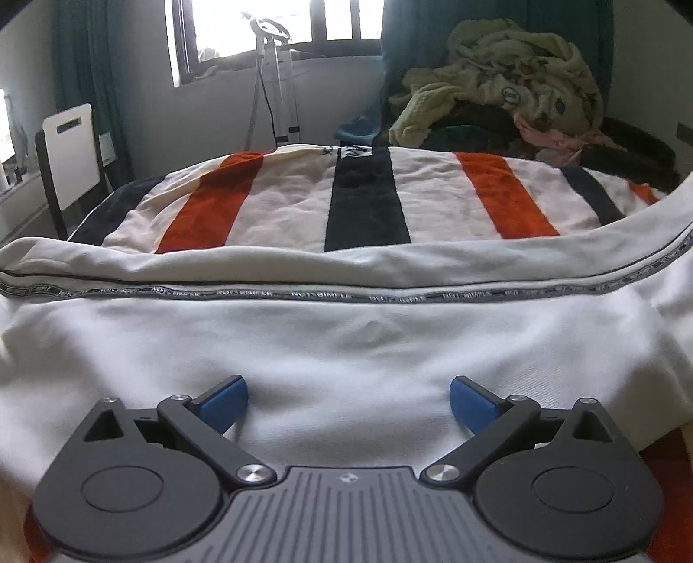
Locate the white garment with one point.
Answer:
[346, 346]

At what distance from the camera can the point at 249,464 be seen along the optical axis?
0.218 feet

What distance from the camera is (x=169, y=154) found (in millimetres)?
1408

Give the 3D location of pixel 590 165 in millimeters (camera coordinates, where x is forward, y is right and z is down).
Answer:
(859, 885, -505)

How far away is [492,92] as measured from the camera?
1010 mm

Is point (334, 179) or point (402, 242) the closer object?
point (402, 242)

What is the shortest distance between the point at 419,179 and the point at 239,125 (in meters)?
1.34

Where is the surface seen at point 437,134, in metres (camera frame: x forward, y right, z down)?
(1.044, 0.322, -0.619)

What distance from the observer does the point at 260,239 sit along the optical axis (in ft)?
1.12

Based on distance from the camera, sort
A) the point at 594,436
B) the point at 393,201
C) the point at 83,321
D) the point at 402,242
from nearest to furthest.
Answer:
the point at 594,436 → the point at 83,321 → the point at 402,242 → the point at 393,201

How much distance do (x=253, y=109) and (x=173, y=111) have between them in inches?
19.75

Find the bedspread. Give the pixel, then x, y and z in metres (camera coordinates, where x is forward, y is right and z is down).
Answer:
(368, 203), at (0.401, 0.024, -0.127)

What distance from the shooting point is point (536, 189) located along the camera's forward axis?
0.44 m

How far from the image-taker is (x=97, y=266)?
0.740 ft

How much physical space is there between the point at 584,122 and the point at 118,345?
1.56 metres

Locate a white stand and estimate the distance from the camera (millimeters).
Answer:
[277, 82], 1103 millimeters

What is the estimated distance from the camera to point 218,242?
0.34 metres

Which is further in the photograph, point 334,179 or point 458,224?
point 334,179

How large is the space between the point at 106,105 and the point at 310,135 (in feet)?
3.86

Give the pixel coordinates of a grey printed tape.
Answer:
[329, 295]

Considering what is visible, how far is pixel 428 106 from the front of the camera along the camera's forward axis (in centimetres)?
103.1
